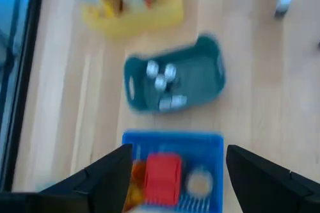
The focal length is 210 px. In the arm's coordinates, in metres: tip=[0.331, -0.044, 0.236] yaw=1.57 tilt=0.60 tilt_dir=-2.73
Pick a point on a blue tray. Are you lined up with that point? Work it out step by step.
Blue tray: at (185, 146)
Going straight down, the gripper lands at: (206, 156)
Gap right in the image ≈ -0.035 m
Gap up in the image ≈ 0.017 m
Image right, in the arm's axes = (cos(yaw), sin(yaw)) = (cos(1.57), sin(1.57)) = (0.001, 1.000)
Image up, in the arm's axes = (-sin(yaw), cos(yaw)) = (-1.000, 0.001)
Move = gap right × image right + gap up × image up = -0.035 × (0.001, 1.000) + 0.017 × (-1.000, 0.001) = (-0.017, -0.035) m
New position = tip + move = (0.331, -0.044) + (-0.017, -0.035) = (0.314, -0.079) m
Distance to move = √((-0.017)² + (-0.035)²) = 0.039 m
Lined up (within 0.02 m)? 0.039 ≥ 0.02, so no
